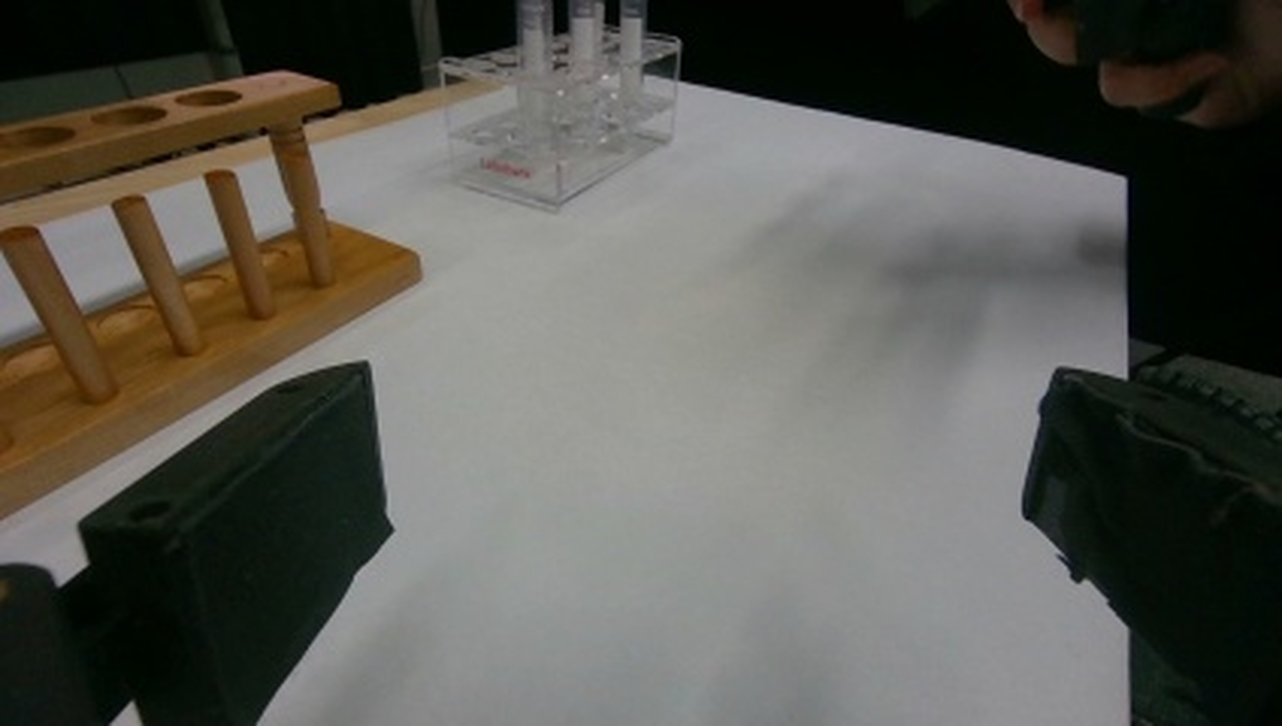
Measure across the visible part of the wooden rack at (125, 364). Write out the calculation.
Actual span ≈ 10.4 cm
Edges: (64, 117), (219, 390)
Span in the image = √((219 - 64)² + (390 - 117)²) = 314 px
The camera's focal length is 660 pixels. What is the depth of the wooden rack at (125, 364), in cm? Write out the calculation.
Distance = focal length × actual span / span in the image = 660 × 10.4 / 314 = 21.9 cm
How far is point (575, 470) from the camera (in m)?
0.224
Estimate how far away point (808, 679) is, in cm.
16.7
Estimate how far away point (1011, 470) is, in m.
0.230
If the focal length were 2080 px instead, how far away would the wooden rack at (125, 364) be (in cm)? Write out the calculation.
Distance = focal length × actual span / span in the image = 2080 × 10.4 / 314 = 68.9 cm
